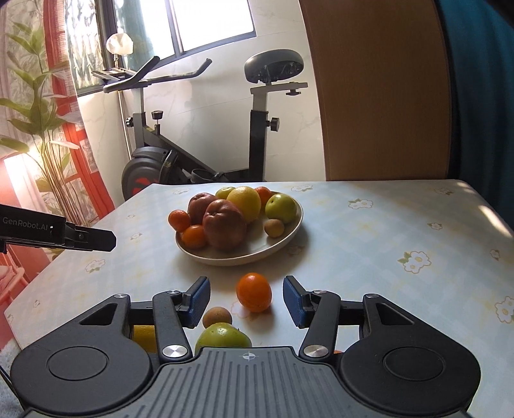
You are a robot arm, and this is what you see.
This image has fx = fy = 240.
Input: Please work out how wide the tangerine is. I need it in cm.
Output: 3.5 cm
Input: The tangerine is how far from the camera in cm?
Output: 23.3 cm
Input: For this image, determine the depth of the green apple. I need it in cm.
Output: 17.9 cm
